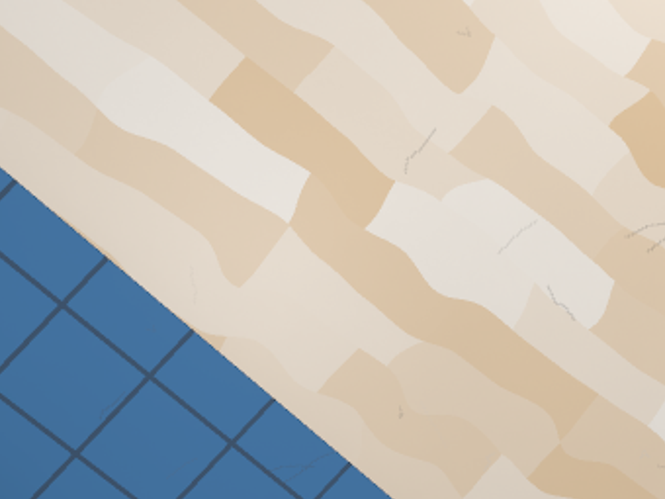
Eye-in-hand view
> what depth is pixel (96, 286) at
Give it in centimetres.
18.1 cm
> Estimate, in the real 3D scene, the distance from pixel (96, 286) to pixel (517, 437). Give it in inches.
4.1 in
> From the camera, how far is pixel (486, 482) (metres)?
0.185 m
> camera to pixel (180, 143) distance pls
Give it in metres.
0.179 m
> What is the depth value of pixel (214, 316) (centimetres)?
18.2 cm
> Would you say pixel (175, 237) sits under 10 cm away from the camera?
No
